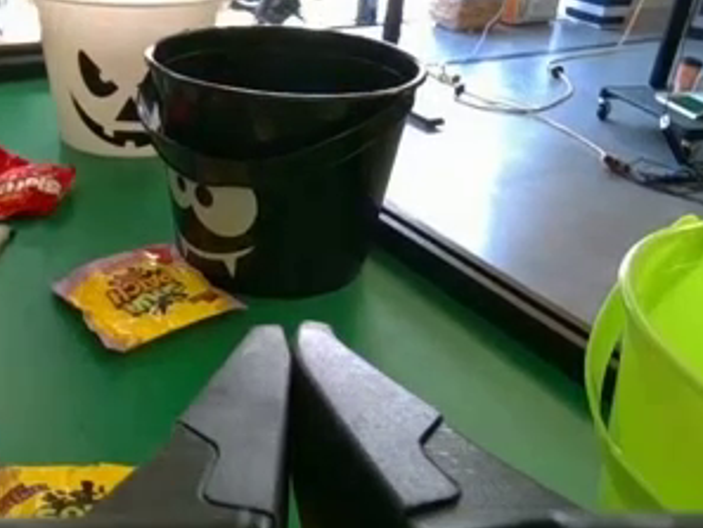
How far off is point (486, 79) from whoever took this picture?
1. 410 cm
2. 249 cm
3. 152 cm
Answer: 1.
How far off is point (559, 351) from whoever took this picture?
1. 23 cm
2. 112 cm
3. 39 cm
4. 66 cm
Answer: 3.
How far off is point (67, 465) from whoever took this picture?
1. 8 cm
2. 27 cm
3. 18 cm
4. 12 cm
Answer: 2.
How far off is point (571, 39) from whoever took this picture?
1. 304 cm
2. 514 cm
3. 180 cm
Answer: 2.
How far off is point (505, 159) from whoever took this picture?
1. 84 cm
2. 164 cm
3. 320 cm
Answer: 3.
